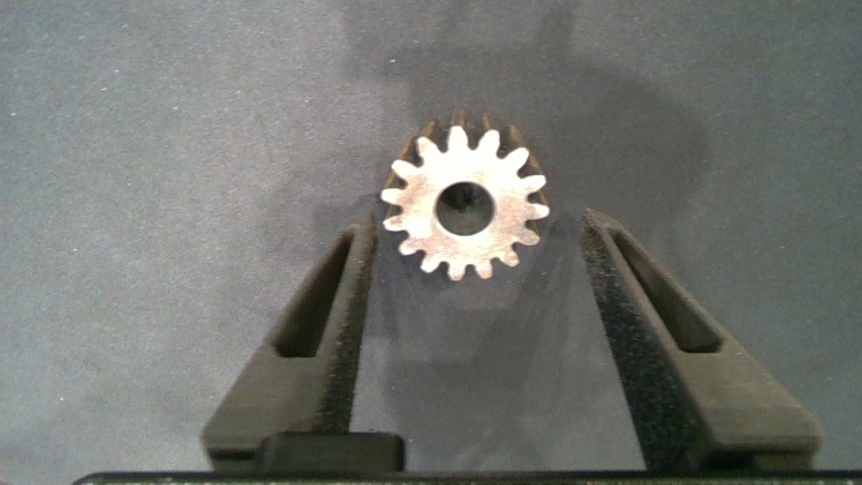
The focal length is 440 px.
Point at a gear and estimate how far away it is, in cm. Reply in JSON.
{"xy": [465, 166], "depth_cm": 10.6}
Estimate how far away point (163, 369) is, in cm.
17.8
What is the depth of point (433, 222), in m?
0.113
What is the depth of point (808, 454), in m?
0.064
